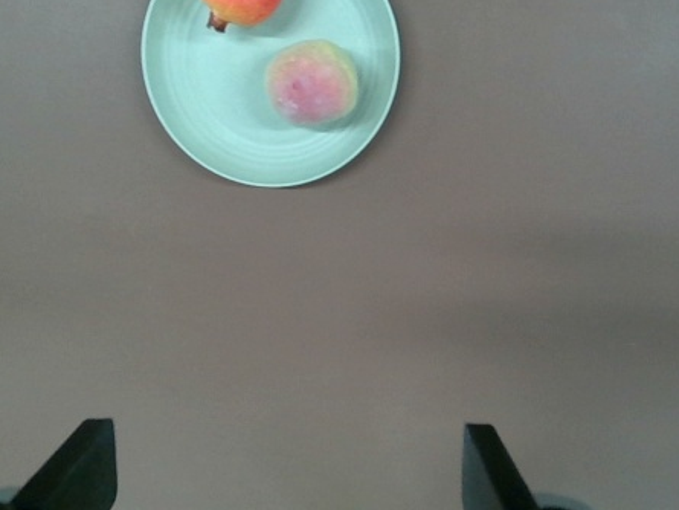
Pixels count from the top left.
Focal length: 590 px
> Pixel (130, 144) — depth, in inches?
The depth of pixel (130, 144) is 21.9 inches.
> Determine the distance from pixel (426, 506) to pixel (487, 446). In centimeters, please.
Measured point to point, pixel (426, 506) and pixel (487, 446) are 56.3 centimeters apart.
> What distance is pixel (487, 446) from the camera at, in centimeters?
The camera is separated from pixel (487, 446) by 13.5 centimeters.
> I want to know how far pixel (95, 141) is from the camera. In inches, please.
From the viewpoint of this photo, pixel (95, 141) is 21.9 inches away.
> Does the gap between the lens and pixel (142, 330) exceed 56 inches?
no
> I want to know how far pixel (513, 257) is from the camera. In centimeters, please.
In camera coordinates, pixel (513, 257) has a depth of 56.8 centimeters.
